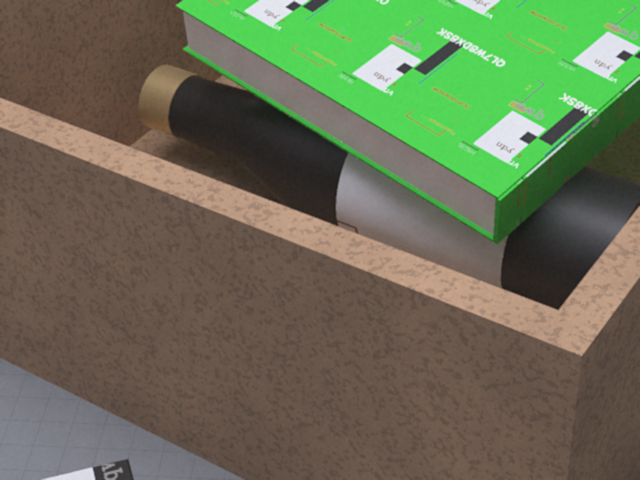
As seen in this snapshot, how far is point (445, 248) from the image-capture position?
0.534m

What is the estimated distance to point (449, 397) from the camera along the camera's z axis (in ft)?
1.316

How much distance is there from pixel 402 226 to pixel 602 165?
0.132 metres

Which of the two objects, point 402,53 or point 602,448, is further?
point 402,53

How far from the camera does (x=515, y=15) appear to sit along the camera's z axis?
1.799 feet

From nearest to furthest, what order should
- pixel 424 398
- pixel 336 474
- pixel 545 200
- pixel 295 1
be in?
pixel 424 398, pixel 336 474, pixel 545 200, pixel 295 1

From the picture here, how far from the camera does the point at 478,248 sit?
20.67 inches

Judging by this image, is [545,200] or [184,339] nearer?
[184,339]

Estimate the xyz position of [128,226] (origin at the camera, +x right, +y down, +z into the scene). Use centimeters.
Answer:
(-6.2, -0.4, 44.5)

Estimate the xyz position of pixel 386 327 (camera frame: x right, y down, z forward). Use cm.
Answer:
(1.9, 2.6, 40.0)

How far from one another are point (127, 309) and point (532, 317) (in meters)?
0.159

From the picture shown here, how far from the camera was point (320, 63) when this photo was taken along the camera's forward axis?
0.535m

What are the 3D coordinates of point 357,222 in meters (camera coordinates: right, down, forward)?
(0.015, -0.007, 0.555)

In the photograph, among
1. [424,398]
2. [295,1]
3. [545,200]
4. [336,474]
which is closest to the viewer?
[424,398]

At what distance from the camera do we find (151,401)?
0.497 metres

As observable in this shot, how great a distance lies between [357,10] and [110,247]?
0.529 ft

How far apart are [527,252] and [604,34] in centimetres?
9.5

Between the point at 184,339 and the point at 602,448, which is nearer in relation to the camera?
the point at 602,448

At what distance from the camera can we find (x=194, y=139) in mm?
609

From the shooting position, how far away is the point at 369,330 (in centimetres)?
40.5

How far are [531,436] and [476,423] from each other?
0.059 ft

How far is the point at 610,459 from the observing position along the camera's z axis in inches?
16.94

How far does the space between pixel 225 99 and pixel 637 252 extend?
25.1cm
